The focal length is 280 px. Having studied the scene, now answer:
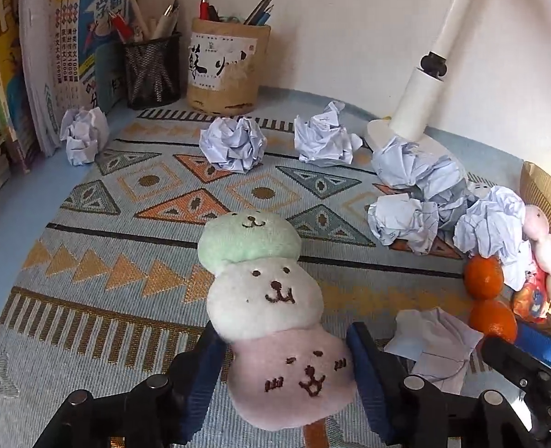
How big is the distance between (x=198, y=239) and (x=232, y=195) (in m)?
0.054

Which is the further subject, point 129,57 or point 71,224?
point 129,57

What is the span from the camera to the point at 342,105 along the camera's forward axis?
0.260 m

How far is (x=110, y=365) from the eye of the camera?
0.119 m

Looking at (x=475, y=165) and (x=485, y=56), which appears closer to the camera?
(x=485, y=56)

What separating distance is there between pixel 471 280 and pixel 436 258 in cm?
3.9

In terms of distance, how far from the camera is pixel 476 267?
0.615 ft

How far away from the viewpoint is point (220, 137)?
0.754 feet

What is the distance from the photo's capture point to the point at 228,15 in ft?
1.030

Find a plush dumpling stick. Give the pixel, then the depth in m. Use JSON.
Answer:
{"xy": [264, 297], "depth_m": 0.106}

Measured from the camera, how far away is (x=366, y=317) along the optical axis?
0.168m

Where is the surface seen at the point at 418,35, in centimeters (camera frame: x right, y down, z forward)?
(20.6, -28.8, 30.9)

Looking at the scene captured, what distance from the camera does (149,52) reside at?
0.284 m

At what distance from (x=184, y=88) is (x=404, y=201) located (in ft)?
1.132

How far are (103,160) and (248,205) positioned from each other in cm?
16.0

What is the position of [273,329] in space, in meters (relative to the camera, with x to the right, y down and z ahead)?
(-0.001, 0.039, 0.100)

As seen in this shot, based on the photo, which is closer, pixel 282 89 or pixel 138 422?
pixel 138 422

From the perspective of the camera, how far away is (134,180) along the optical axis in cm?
22.6
